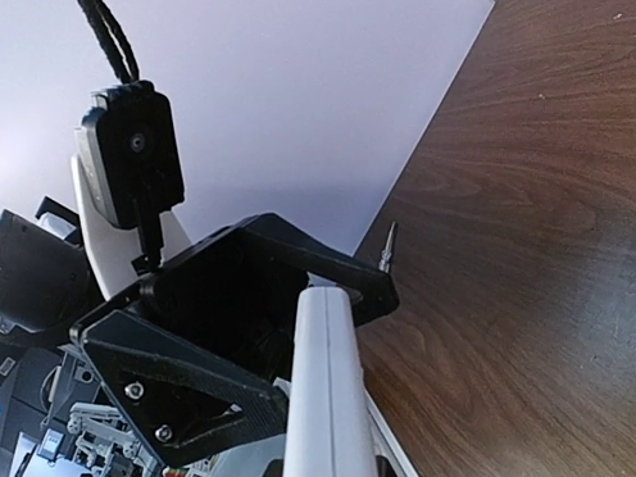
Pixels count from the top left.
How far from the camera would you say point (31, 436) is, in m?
3.430 m

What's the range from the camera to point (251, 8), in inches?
26.7 in

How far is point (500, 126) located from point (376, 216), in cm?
32.7 cm

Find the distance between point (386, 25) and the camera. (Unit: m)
0.730 m

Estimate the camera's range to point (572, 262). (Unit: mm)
315 mm

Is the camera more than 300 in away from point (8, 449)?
Nope

